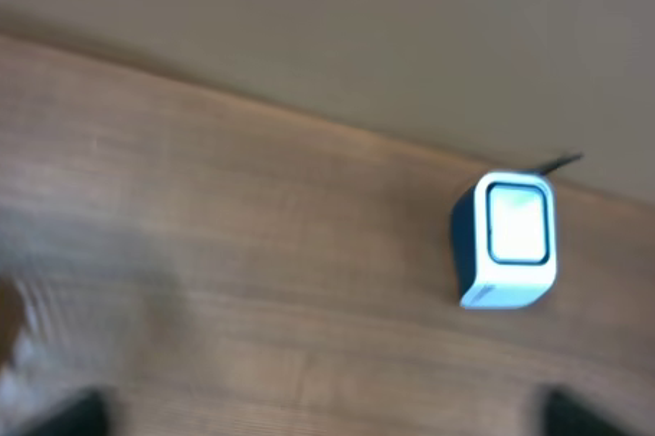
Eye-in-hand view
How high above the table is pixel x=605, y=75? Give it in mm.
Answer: 163
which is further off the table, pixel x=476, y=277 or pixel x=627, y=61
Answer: pixel x=627, y=61
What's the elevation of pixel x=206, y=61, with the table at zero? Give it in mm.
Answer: 39
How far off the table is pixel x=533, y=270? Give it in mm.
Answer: 63
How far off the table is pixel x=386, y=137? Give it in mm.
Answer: 0
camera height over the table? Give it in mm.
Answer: 429
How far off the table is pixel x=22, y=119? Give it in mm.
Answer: 0
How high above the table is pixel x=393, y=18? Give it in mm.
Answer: 155
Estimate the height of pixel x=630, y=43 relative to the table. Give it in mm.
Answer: 201
